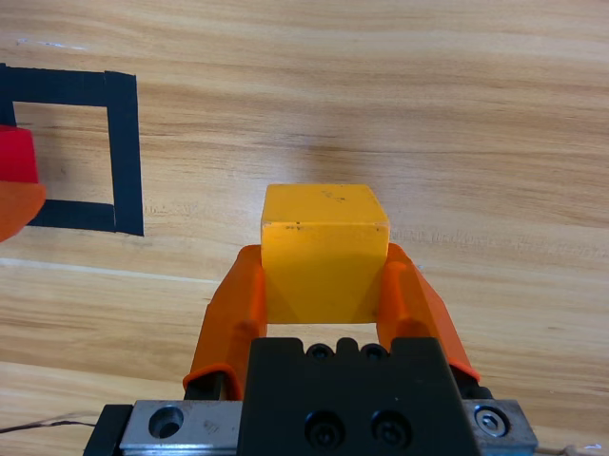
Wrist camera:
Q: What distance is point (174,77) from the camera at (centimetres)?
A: 22.1
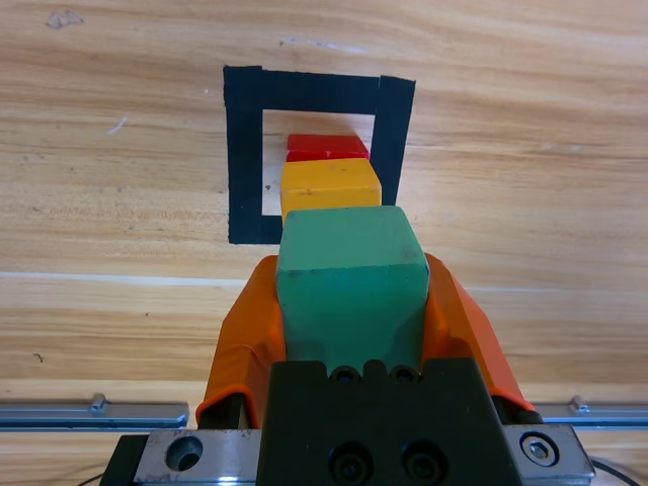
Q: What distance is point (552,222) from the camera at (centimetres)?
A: 26.0
